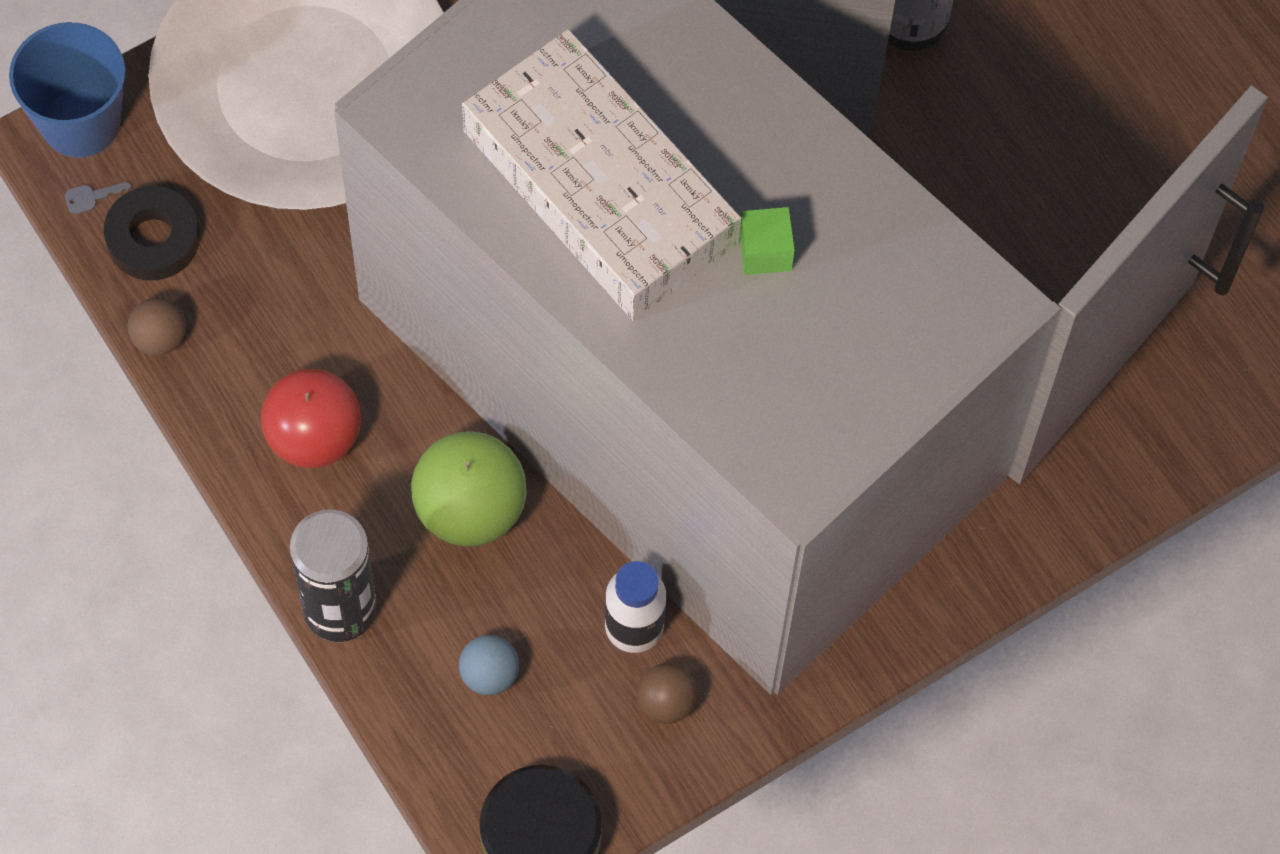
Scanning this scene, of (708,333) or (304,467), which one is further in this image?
(304,467)

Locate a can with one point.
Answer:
(334, 575)

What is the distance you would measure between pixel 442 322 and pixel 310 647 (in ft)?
0.828

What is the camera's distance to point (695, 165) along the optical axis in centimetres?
225.8

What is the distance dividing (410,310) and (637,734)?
34.7 centimetres

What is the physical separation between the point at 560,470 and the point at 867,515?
0.990ft

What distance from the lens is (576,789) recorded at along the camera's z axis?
2.364 m

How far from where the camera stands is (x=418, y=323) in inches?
97.10

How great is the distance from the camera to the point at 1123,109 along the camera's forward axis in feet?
8.595

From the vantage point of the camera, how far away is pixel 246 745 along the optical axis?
3.192 metres

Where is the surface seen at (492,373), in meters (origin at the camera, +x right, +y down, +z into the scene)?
(-0.105, -0.038, 2.409)

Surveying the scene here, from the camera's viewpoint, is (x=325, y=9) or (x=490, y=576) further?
(x=325, y=9)

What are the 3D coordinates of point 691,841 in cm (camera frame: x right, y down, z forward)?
(4.8, 38.6, 316.5)

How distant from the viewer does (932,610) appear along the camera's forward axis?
96.76 inches

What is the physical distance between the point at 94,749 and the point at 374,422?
811 mm

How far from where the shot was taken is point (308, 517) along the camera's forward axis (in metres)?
2.335

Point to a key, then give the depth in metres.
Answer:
[90, 197], 2.570 metres

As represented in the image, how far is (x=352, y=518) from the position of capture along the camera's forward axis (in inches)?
91.95
